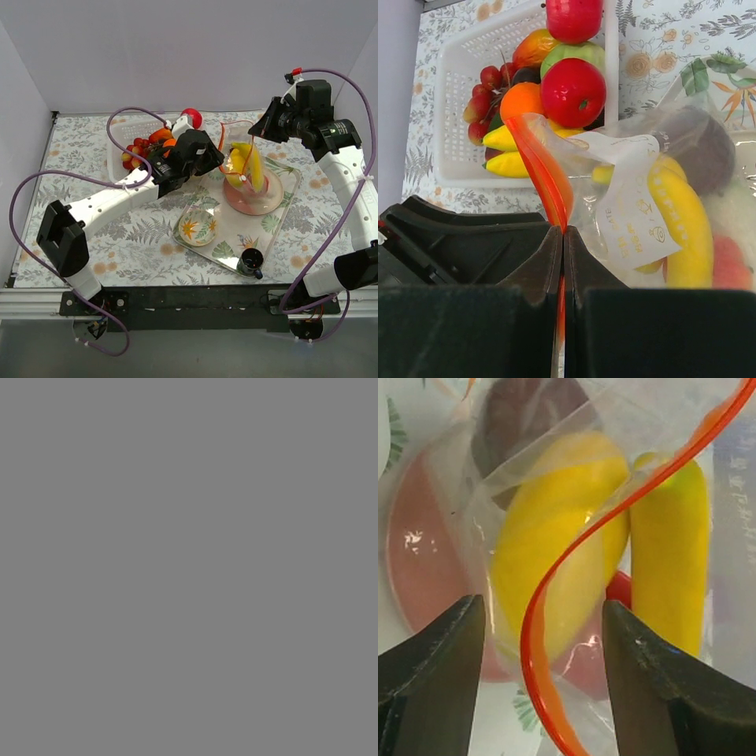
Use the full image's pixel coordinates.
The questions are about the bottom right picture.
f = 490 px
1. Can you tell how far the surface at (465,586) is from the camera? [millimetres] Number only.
364
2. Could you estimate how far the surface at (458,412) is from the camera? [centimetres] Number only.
36.7
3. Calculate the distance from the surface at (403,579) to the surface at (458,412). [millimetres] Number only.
136
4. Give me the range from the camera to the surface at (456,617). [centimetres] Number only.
12.2
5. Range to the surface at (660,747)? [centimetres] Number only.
7.5
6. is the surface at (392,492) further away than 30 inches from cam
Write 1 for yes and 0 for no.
0
